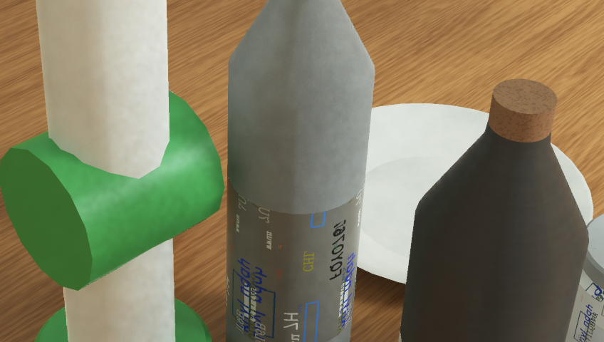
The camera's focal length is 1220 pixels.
the spot at pixel x=492, y=171/the spot at pixel x=506, y=59 farther from lens = spot at pixel x=506, y=59
the spot at pixel x=500, y=100 depth (metres) = 0.56
range delta the spot at pixel x=340, y=272 minus the spot at pixel x=129, y=76 (metres) = 0.14
Euclidean distance the spot at pixel x=129, y=76 to the spot at pixel x=506, y=59 (metres) = 0.62
